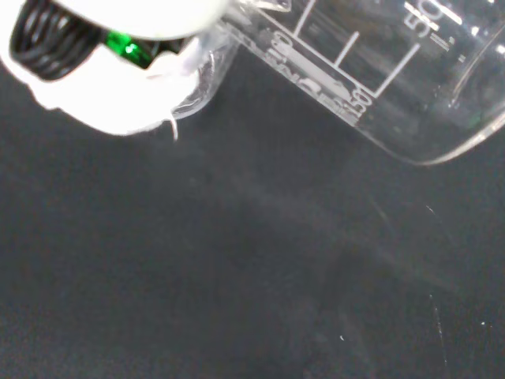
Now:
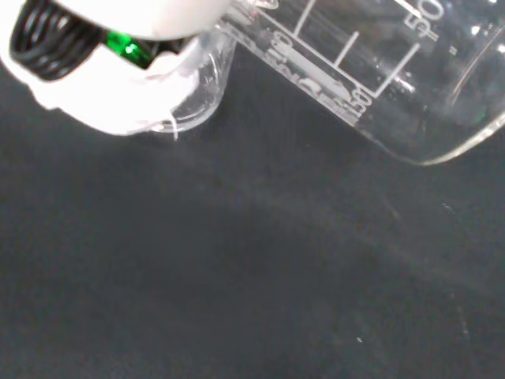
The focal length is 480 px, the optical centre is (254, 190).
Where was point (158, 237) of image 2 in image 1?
[149, 233]
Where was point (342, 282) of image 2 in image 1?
[329, 281]
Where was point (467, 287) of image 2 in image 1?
[444, 288]
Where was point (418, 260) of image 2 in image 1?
[401, 262]
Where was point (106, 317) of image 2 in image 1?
[95, 314]
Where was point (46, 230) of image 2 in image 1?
[33, 222]
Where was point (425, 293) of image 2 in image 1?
[406, 293]
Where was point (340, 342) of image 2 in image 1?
[324, 340]
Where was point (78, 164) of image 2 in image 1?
[67, 154]
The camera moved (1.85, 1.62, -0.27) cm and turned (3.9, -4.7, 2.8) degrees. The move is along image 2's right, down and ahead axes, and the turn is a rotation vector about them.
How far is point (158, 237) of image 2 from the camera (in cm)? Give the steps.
Match in image 1: (149, 233)
Lens distortion: small
With the camera's turn undone = (149, 233) rotated by (-3.9, 4.7, -2.8) degrees = (192, 269)
Parallax in x = 192 - 158 = 34 px
Pixels from centre = 192 - 254 = -62 px
Depth = (focal length · move right - pixels from centre · move ahead) / parallax = (480 · 1.85 - (-62) · (-0.27)) / 34 = (888 - 16.74) / 34 = 871.26 / 34 = 25.6 cm
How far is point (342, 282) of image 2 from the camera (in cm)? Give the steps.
Match in image 1: (329, 281)
Lens distortion: small
With the camera's turn undone = (329, 281) rotated by (-3.9, 4.7, -2.8) degrees = (377, 312)
Parallax in x = 377 - 342 = 35 px
Pixels from centre = 377 - 254 = 123 px
Depth = (focal length · move right - pixels from centre · move ahead) / parallax = (480 · 1.85 - 123 · (-0.27)) / 35 = (888 - (-33.21)) / 35 = 921.21 / 35 = 26.3 cm
